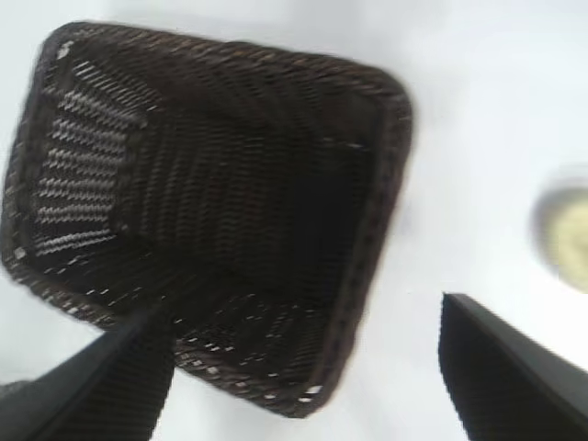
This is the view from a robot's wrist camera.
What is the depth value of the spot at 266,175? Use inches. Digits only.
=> 14.6
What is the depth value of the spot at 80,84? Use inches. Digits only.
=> 14.6
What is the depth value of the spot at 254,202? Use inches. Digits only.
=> 14.7
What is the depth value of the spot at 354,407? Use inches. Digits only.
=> 13.1
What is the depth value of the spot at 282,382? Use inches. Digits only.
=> 10.2
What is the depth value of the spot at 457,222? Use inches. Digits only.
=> 12.8
